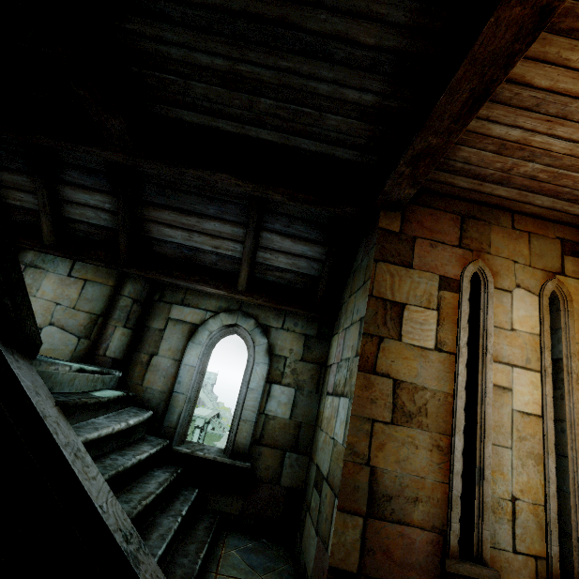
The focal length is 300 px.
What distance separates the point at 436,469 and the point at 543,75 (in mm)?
3468

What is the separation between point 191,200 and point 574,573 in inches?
227

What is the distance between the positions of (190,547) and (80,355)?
2932mm

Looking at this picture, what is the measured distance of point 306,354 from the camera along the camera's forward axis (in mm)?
4861

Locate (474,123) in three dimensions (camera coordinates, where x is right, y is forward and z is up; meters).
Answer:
(1.72, 2.83, 1.55)

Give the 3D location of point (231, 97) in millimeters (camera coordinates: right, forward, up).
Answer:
(-601, 3124, 1987)

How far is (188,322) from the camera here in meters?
4.86

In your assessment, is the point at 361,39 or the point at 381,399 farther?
the point at 381,399

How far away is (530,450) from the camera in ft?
9.85

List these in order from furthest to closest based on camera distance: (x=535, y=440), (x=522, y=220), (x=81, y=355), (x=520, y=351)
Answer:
(x=81, y=355)
(x=522, y=220)
(x=520, y=351)
(x=535, y=440)

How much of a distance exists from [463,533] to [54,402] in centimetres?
398

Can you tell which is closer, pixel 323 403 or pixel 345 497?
pixel 345 497

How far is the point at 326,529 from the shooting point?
287cm

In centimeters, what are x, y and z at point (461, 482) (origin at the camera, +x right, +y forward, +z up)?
(164, 286, -185)

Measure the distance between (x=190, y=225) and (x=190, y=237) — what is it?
0.19 m

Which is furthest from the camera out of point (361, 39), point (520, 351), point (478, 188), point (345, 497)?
point (478, 188)

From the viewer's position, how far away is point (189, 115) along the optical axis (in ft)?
11.4

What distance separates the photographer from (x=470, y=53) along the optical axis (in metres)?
2.00

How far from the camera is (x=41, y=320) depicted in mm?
4440

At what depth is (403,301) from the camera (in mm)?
3360

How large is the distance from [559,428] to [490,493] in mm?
1118

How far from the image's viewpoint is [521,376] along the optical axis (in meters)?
3.22

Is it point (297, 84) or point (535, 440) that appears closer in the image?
point (297, 84)
